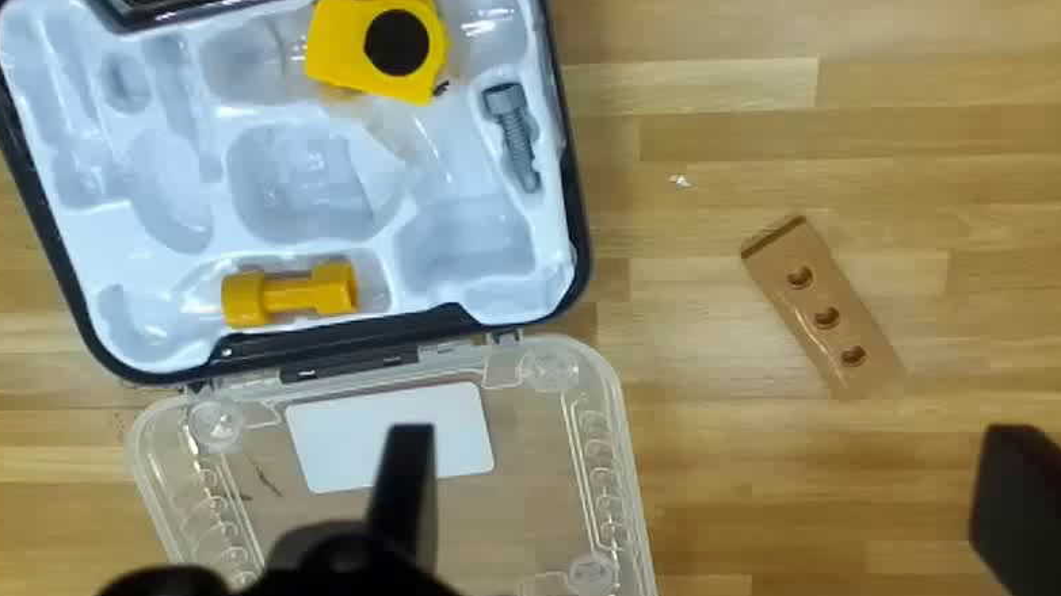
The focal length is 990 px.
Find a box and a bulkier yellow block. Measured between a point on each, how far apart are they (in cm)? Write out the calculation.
Box: pixel (306, 180), depth ≈ 51.5 cm
Bulkier yellow block: pixel (355, 44), depth ≈ 46.3 cm
Gap in the image plane ≈ 6.5 cm
Depth gap = 51.5 − 46.3 = 5.2 cm
Total distance = √(gap in the image plane² + depth gap²) = √(6.5² + 5.2²) = 8.3 cm
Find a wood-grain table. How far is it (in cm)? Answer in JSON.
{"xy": [1012, 160], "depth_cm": 52.9}
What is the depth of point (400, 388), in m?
0.595
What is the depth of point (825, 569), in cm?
64.1
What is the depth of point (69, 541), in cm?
64.1
